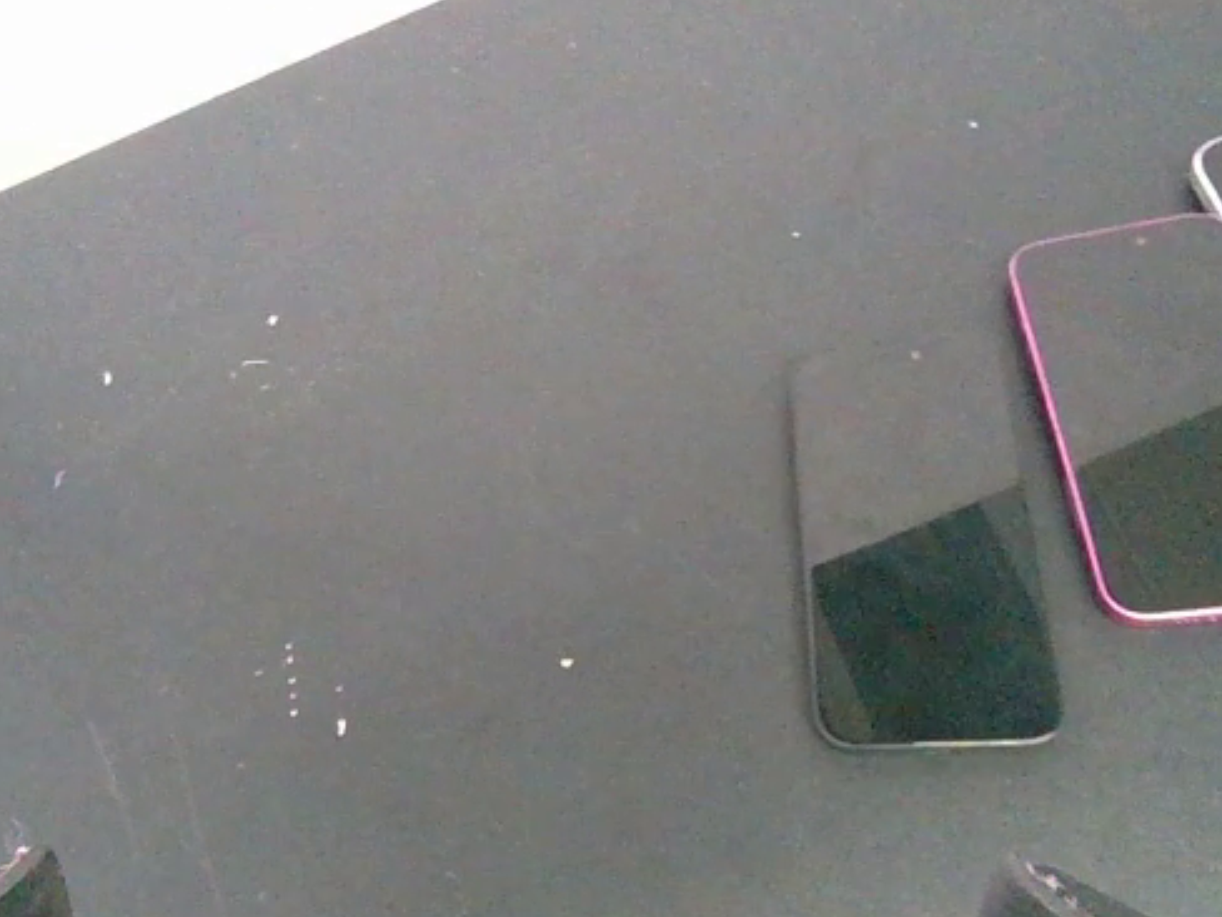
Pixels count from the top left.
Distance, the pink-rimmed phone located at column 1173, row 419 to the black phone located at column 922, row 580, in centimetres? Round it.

9 cm

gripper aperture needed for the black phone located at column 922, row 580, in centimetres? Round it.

7 cm

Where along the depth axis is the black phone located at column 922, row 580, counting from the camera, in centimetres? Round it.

31 cm

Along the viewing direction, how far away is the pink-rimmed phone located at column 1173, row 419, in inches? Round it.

12 in

